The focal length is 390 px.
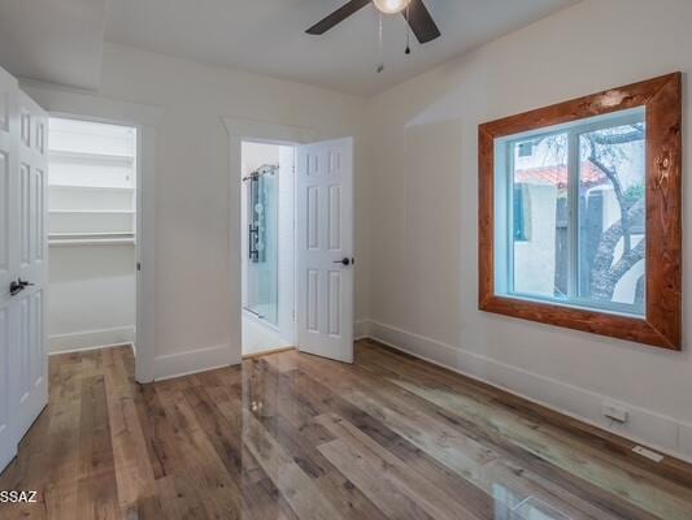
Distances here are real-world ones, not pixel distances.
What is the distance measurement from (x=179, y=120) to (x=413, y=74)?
7.09ft

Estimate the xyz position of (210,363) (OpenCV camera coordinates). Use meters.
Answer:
(-1.19, 0.91, 3.46)

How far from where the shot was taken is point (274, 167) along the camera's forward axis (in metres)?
4.86

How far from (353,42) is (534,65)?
4.38 ft

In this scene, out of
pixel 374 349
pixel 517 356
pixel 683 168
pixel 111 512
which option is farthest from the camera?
pixel 374 349

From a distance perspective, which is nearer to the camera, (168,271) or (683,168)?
(683,168)

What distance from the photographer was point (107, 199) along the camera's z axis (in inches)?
165

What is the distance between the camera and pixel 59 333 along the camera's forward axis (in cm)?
390

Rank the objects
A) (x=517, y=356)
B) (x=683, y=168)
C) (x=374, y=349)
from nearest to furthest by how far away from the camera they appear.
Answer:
(x=683, y=168) → (x=517, y=356) → (x=374, y=349)

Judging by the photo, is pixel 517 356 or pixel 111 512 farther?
pixel 517 356

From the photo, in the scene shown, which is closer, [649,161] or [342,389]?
[649,161]

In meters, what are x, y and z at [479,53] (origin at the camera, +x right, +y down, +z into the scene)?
(1.07, -1.64, 3.16)

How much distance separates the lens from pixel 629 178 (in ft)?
8.01

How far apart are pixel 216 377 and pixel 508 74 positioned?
3.31 metres

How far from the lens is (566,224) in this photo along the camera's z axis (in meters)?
2.78

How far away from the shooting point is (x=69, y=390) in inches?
118

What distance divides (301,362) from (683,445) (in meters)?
2.71

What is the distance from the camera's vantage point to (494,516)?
1.70 meters

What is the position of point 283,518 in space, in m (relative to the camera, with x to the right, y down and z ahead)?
(-0.27, 1.10, 1.68)

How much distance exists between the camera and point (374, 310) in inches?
174

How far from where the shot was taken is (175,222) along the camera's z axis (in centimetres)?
328

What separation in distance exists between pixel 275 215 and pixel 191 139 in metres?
1.69

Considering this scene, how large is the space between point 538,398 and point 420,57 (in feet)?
9.39
